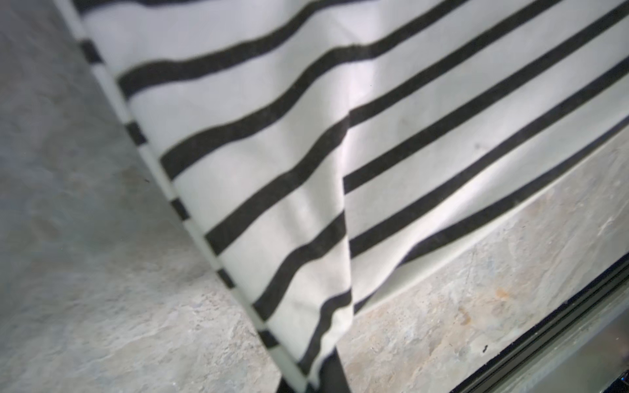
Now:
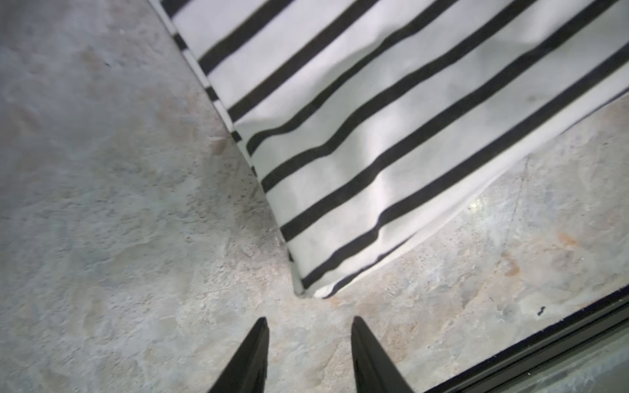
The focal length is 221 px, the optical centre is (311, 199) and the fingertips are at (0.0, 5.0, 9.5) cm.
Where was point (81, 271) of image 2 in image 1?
[71, 372]
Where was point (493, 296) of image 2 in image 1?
[452, 342]
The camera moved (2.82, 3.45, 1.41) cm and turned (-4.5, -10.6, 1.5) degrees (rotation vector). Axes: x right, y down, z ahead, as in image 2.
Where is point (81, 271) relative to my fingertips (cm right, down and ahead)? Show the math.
Same point in image 1: (71, 372)
Lens distortion: small
Corrected for the turn = (71, 372) rotated by (4.5, 10.6, -1.5) degrees = (158, 327)
Shift in x = 158 - 81 = 77 px
Pixels from centre = 158 - 311 = -153 px
Depth = (focal length * move right - pixels from centre * move ahead) / shift = (221 * 2.82 - (-153) * 1.41) / 77 = (623.22 - (-215.73)) / 77 = 838.95 / 77 = 10.9 cm
Right of the camera ≈ -11.4 cm
Down from the camera ≈ 3.3 cm
From the fingertips = (right, down, depth) - fingertips = (-11.4, 3.3, 10.9) - (0.0, 5.0, 9.5) = (-11.4, -1.7, 1.4) cm
Would closing now pinch that exact spot? no
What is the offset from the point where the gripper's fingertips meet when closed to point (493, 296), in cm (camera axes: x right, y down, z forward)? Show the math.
Same point in image 1: (452, 342)
Lens distortion: small, but non-square pixels can throw off triangulation
Depth ≈ 17.3 cm
Right of the camera ≈ 14.4 cm
Down from the camera ≈ 7.2 cm
From the fingertips = (right, down, depth) - fingertips = (14.4, 7.2, 17.3) - (0.0, 5.0, 9.5) = (14.4, 2.2, 7.8) cm
Would closing now pinch that exact spot? no
